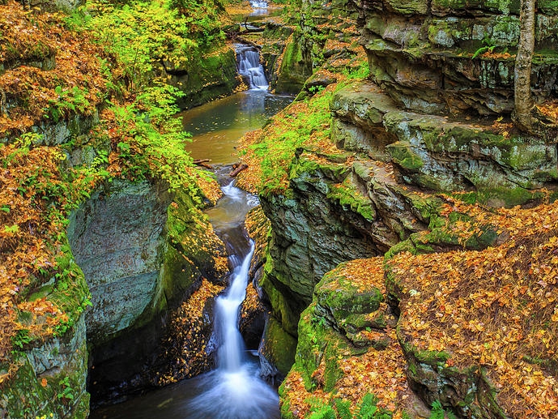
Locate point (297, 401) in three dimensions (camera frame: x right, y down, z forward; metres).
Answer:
(0.32, 3.20, 7.32)

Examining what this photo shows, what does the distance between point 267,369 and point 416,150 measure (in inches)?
287

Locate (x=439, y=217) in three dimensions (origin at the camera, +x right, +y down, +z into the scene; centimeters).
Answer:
(311, 16, 821)

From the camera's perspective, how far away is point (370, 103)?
10325 millimetres

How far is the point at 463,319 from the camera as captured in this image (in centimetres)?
631

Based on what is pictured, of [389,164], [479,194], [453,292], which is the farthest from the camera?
[389,164]

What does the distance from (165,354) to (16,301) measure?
6.20 metres

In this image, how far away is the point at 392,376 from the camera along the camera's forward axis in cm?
652

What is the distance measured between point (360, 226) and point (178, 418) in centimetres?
644

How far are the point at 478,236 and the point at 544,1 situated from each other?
473 centimetres

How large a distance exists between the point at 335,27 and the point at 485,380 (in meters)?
18.0

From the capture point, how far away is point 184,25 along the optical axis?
526 inches

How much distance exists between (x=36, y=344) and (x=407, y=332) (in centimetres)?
554

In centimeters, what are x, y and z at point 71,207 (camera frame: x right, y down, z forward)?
(-385, -4, 843)

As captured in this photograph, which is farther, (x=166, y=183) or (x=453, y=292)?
(x=166, y=183)

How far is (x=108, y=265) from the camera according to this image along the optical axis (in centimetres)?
1078

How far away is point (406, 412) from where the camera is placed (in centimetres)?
601

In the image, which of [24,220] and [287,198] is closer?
[24,220]

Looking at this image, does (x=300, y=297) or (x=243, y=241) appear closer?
(x=300, y=297)

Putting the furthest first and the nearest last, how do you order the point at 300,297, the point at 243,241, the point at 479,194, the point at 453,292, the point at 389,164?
the point at 243,241 > the point at 300,297 > the point at 389,164 > the point at 479,194 > the point at 453,292

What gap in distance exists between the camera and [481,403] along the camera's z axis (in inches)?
213

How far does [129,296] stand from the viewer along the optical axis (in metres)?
11.3

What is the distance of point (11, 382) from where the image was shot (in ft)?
21.1
